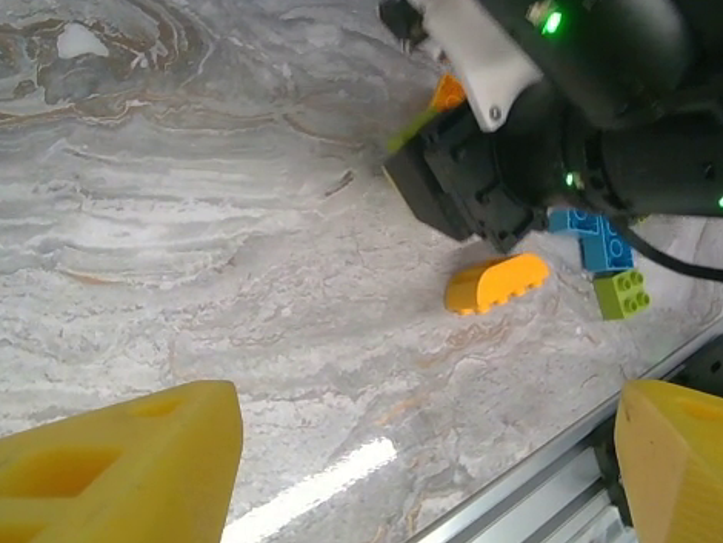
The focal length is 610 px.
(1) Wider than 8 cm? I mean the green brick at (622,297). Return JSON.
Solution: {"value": false}
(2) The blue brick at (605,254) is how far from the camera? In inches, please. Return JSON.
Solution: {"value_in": 17.0}
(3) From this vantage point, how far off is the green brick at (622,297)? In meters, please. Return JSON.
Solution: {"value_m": 0.437}
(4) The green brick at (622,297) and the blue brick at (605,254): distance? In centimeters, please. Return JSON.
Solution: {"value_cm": 3.5}
